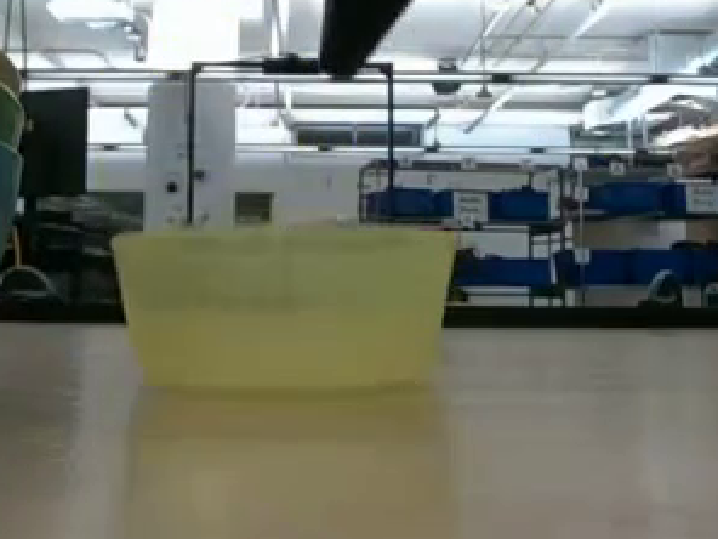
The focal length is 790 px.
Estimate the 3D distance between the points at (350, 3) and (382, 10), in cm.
0.9
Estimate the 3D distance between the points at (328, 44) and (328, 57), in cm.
0.4
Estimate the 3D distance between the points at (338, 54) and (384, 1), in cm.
2.6
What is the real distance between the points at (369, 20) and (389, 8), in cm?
0.6
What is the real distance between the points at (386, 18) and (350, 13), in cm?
1.0
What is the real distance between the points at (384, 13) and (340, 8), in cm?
1.2
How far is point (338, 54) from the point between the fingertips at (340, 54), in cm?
0.7
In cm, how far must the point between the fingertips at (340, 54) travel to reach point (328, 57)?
0.7
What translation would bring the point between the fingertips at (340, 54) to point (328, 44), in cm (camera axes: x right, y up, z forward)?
-0.3, 0.4, 0.7
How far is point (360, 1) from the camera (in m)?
0.222
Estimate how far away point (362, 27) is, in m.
0.223
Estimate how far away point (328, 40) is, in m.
0.225
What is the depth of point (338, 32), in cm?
22.4
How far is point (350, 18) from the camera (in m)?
0.223
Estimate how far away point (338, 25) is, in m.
0.223
